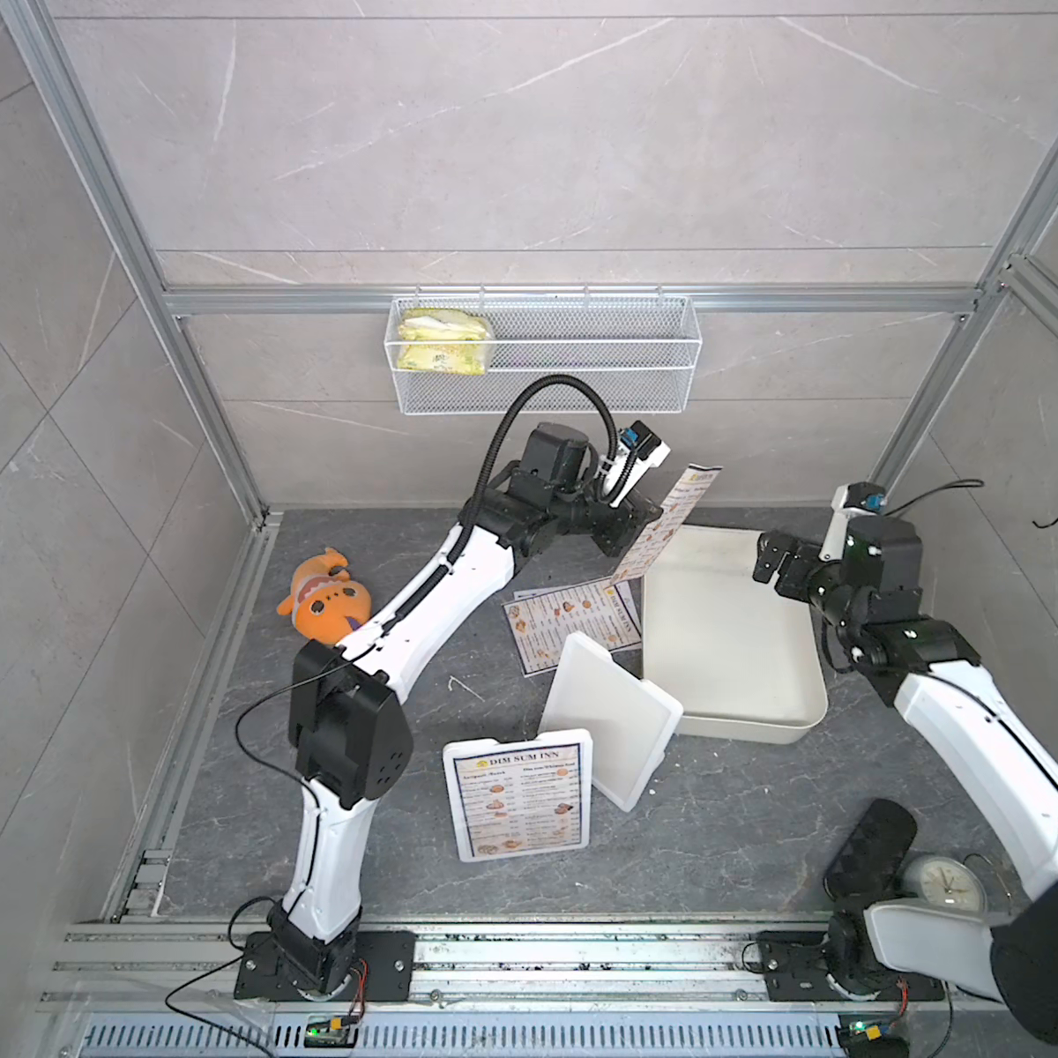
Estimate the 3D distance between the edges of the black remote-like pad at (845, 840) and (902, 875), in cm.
7.3
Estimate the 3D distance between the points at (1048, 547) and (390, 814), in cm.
95.6
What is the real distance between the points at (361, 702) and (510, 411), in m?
0.311
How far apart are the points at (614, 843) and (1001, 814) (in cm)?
48.1
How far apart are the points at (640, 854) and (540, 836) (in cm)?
13.6
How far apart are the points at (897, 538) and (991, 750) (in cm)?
19.7
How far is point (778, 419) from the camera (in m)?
1.125
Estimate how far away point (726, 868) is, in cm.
82.9
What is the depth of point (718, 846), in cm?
84.7
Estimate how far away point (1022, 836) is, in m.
0.451
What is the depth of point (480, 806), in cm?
76.2
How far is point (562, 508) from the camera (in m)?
0.690
